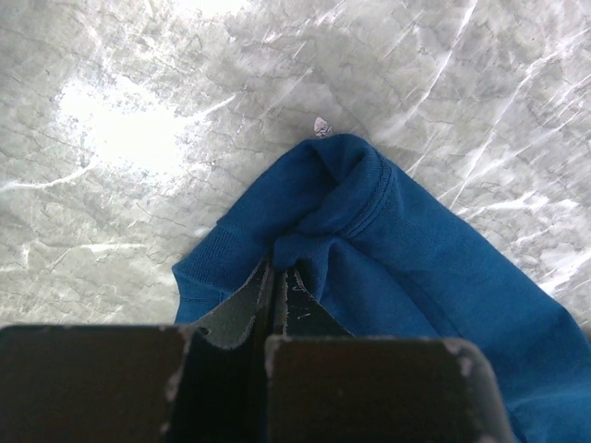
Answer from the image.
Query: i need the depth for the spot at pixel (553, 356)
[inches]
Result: about 7.6in
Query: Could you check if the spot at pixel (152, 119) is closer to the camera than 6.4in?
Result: yes
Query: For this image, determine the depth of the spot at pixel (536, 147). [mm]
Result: about 148mm
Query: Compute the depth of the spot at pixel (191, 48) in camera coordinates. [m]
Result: about 0.120m
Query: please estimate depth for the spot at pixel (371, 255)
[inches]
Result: about 6.3in
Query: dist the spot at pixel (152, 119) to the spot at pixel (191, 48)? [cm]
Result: about 2.8cm
